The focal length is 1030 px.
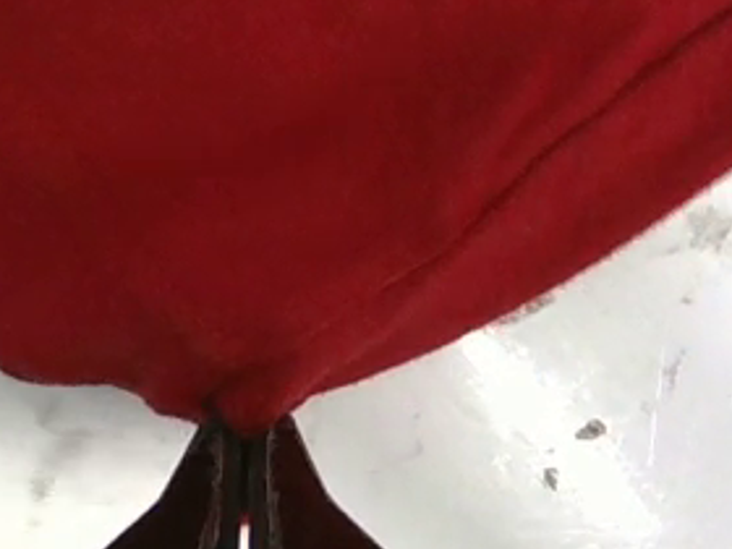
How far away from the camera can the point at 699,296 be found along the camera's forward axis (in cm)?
17.0

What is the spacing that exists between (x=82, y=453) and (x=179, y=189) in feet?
0.165

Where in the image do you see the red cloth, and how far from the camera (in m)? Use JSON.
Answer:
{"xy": [270, 16], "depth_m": 0.128}

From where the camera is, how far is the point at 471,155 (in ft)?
0.465

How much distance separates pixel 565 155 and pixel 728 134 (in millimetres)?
23

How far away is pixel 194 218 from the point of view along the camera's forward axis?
13.8 centimetres

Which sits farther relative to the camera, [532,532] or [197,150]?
[532,532]

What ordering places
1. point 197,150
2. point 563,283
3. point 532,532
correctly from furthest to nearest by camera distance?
point 532,532 > point 563,283 > point 197,150

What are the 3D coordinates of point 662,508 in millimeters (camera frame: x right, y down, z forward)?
(56, 44, 199)

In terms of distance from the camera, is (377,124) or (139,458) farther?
(139,458)

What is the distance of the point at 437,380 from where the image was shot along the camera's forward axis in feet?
0.550

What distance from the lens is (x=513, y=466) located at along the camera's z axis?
0.183m

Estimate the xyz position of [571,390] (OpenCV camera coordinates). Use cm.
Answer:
(3.4, 2.0, 17.6)

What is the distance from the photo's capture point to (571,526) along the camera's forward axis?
19.6cm

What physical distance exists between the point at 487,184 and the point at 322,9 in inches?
1.34

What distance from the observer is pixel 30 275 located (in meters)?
0.137

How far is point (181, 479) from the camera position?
11.2 cm

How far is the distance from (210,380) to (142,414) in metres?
0.016
